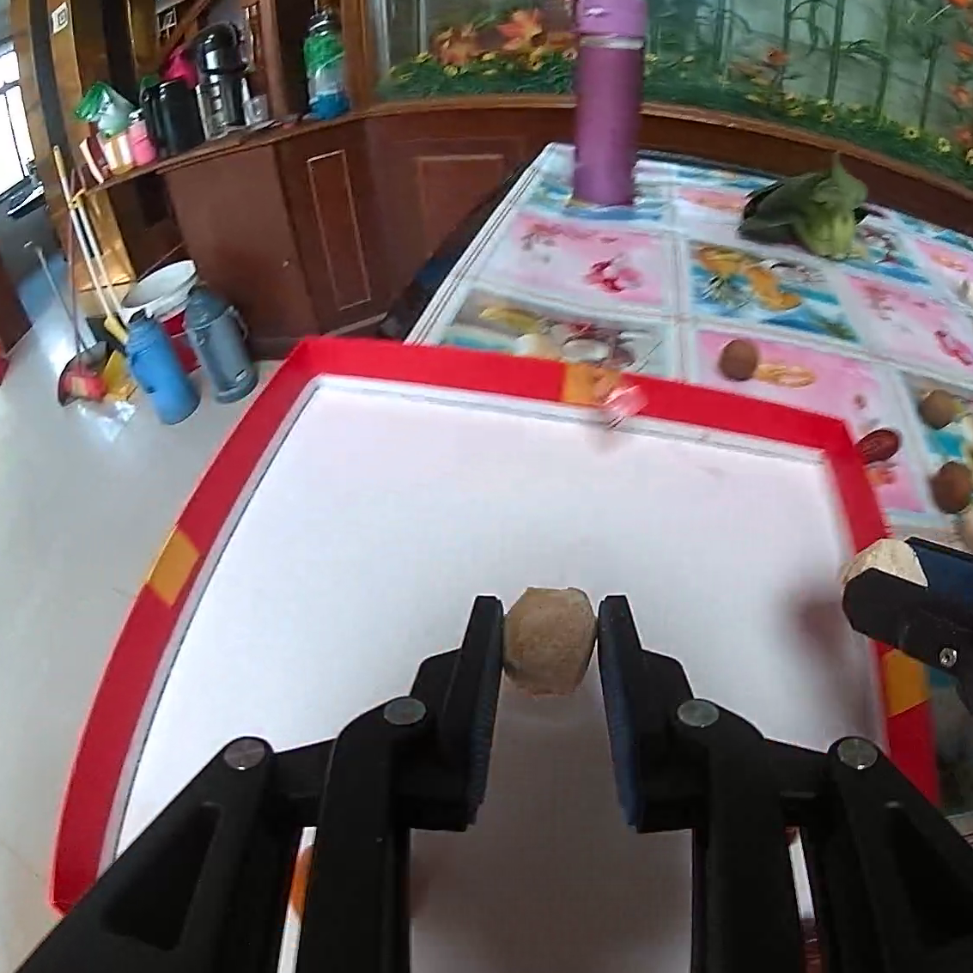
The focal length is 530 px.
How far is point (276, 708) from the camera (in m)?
0.144
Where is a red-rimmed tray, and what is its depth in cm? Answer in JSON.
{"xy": [424, 358], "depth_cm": 22.8}
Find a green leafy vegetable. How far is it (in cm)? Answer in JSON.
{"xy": [811, 212], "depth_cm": 37.8}
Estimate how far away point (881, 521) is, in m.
0.179
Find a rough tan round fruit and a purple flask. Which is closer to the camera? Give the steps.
Rough tan round fruit: at (550, 650), depth ≈ 11.0 cm
Purple flask: at (609, 105), depth ≈ 38.2 cm
Compare the depths: 11.0 < 38.2
Answer: rough tan round fruit
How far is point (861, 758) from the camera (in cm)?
6.1
